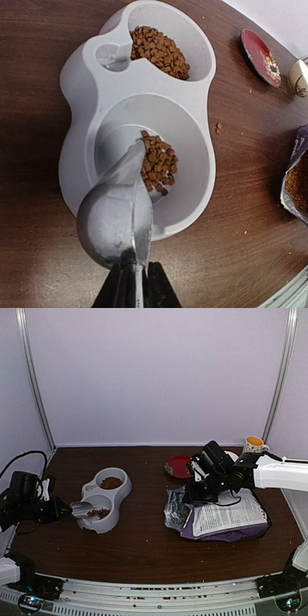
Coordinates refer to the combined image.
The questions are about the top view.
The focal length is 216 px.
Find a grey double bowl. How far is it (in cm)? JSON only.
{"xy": [81, 84], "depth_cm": 18.7}
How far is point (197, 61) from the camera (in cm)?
26.9
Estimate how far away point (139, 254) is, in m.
0.09
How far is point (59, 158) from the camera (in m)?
0.20
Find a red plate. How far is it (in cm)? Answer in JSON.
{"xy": [260, 58], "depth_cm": 42.3}
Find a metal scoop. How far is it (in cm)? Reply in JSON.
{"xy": [115, 221], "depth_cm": 9.5}
